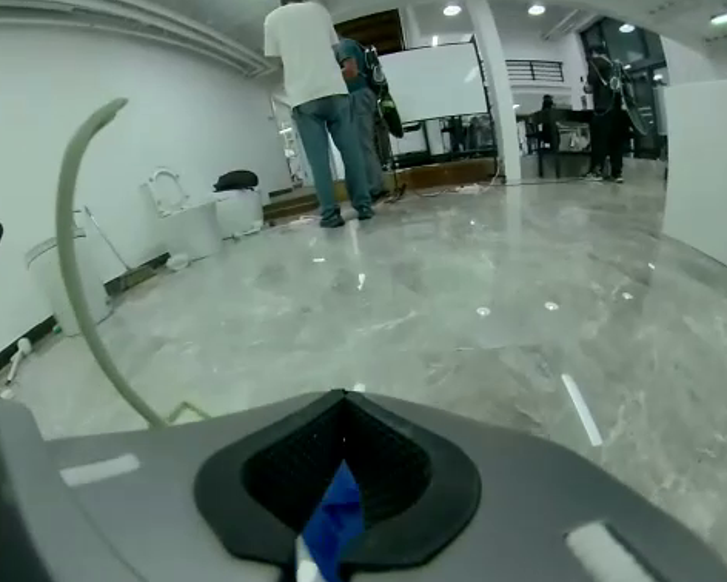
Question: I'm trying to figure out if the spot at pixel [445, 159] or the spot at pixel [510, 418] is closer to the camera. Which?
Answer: The spot at pixel [510, 418].

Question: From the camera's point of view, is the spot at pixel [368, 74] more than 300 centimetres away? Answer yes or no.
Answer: No.

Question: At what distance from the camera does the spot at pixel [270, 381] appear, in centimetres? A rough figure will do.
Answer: 37 centimetres.

